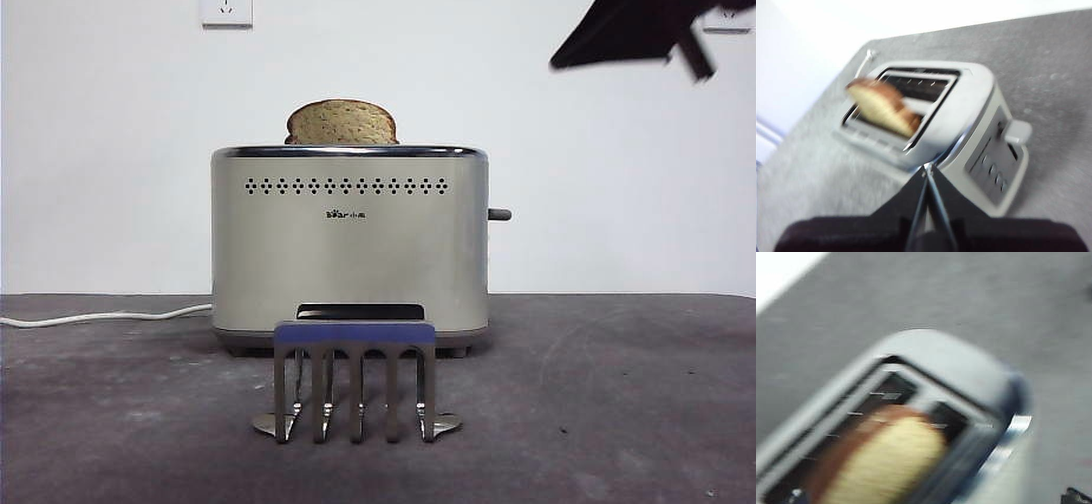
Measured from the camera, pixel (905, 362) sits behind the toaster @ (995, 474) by 5.9 cm.
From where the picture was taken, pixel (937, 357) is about 38.0 cm away.
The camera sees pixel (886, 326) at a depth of 65.8 cm.
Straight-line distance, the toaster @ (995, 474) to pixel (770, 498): 16.6 cm.
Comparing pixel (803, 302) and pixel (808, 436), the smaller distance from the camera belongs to pixel (808, 436).
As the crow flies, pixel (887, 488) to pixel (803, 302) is 47.3 cm.
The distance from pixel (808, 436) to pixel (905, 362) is 9.8 cm.
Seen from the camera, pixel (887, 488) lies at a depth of 30.6 cm.
